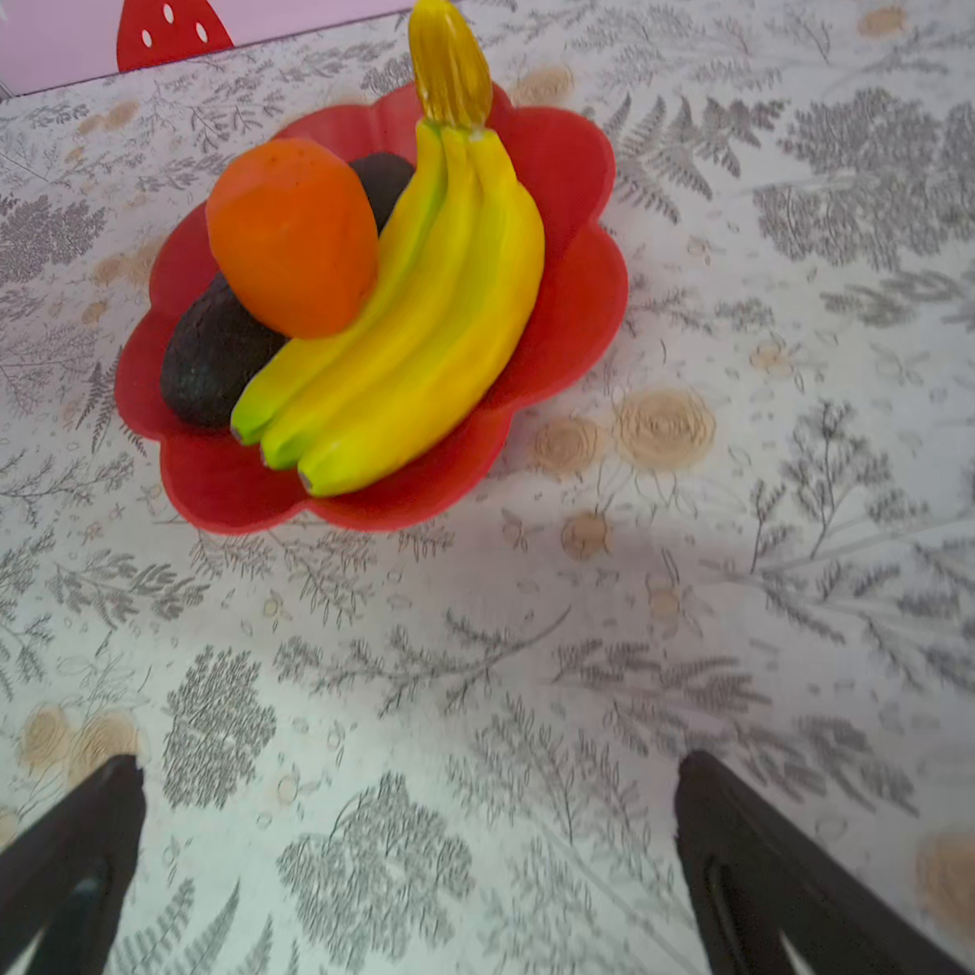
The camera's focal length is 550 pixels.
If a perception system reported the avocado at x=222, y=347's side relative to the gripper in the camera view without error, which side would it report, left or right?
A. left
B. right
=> A
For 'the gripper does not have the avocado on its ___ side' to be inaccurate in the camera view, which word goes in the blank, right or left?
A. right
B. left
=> B
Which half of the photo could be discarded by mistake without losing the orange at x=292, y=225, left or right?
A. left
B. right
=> B
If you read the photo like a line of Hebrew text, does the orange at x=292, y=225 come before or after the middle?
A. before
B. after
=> B
